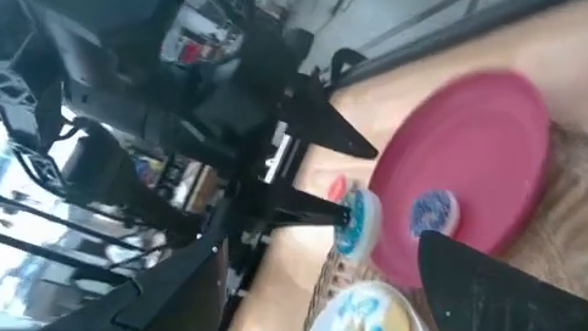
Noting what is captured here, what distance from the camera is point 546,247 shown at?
247 mm

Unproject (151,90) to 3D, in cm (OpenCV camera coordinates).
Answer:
(-8.7, -4.5, 24.4)

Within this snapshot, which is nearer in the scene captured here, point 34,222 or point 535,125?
point 535,125

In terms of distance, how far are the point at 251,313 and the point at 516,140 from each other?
1.637 ft

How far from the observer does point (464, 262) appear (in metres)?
0.083

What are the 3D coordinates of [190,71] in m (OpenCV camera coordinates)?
(-0.065, -0.059, 0.252)

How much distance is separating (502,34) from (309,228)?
1.153ft

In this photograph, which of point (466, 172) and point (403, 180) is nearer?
point (466, 172)

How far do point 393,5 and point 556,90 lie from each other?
3120 mm

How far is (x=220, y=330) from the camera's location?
707 millimetres

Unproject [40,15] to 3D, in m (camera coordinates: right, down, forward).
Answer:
(-0.115, -0.068, 0.182)

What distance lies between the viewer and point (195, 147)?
25.7 cm

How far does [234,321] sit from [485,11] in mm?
608

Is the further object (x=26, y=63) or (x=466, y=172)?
(x=466, y=172)

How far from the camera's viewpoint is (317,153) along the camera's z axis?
0.709 m

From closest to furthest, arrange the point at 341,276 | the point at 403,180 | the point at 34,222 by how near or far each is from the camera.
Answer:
1. the point at 403,180
2. the point at 341,276
3. the point at 34,222

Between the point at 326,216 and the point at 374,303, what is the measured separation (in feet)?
0.342

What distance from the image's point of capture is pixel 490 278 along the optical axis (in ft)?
0.244

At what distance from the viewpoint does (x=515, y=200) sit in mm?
277

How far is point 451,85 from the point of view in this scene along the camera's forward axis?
0.378 m

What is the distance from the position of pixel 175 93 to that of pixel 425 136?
10.23 inches

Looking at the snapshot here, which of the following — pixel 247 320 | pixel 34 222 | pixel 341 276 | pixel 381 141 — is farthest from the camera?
pixel 34 222

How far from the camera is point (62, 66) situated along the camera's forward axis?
0.782 feet
